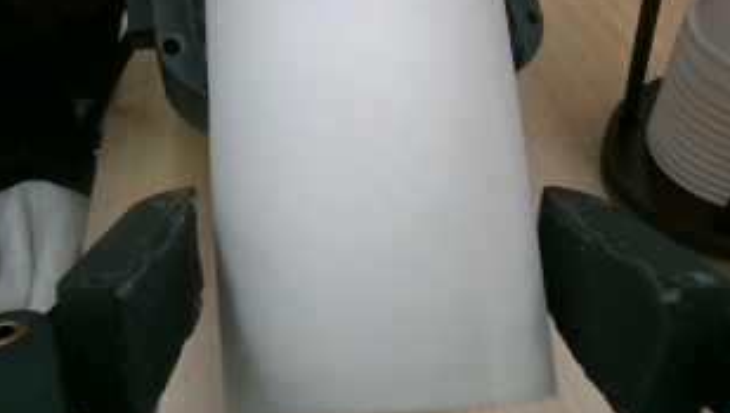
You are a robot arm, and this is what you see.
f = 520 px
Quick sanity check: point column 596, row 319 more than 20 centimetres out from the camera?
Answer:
no
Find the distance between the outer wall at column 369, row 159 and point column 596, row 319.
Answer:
4 centimetres
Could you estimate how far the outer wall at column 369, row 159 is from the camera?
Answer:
8 centimetres
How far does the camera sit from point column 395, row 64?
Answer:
8 centimetres
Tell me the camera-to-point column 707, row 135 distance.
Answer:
20 centimetres
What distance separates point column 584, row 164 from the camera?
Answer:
26 centimetres
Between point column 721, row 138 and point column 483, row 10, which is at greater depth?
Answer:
point column 721, row 138
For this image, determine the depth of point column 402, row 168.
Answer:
8 centimetres
